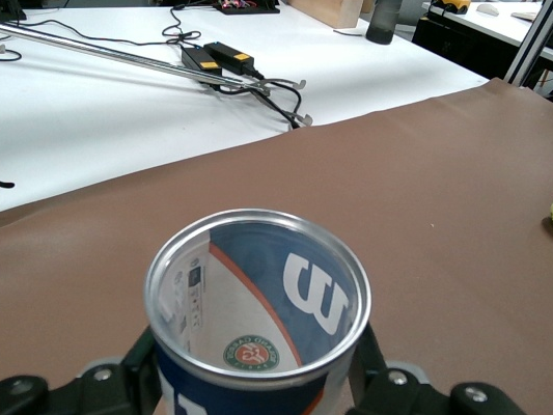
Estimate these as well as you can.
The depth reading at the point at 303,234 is 16.5 centimeters.
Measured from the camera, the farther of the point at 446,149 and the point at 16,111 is the point at 446,149.
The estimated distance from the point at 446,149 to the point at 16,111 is 68.3 centimeters.
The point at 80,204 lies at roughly 44.8 centimeters from the camera.
